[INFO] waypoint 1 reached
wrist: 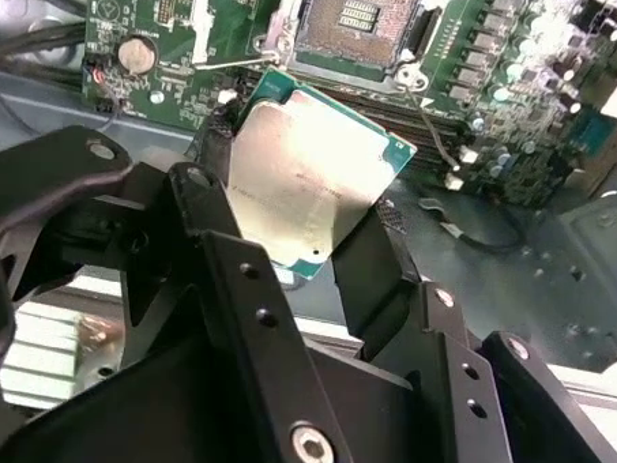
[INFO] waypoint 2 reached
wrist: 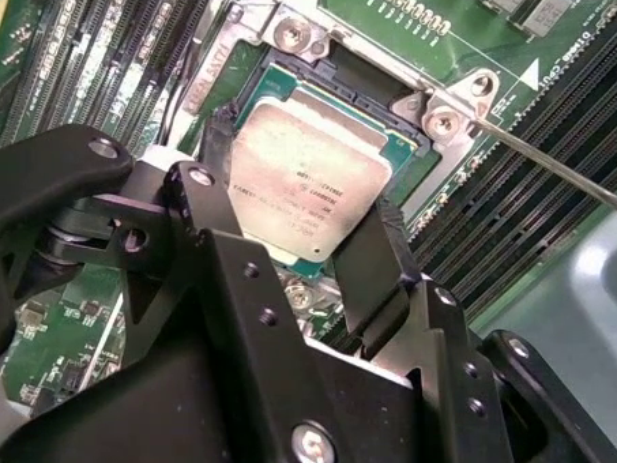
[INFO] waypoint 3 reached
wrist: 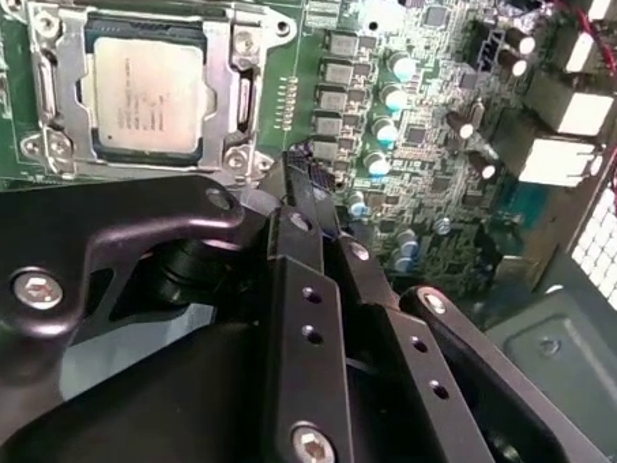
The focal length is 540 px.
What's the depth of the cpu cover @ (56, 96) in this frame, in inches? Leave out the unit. 7.4
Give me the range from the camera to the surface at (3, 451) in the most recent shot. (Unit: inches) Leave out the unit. 2.2
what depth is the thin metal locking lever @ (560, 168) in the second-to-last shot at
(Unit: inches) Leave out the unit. 4.6
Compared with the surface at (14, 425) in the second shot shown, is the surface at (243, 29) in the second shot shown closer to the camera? no
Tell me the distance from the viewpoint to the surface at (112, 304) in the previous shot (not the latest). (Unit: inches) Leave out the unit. 7.0
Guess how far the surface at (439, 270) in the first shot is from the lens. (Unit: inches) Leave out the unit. 11.8
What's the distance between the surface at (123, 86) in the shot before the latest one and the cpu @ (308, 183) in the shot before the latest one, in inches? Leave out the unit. 2.2
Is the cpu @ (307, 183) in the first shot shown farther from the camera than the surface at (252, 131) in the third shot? no
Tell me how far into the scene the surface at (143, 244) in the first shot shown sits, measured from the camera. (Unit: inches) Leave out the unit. 4.3
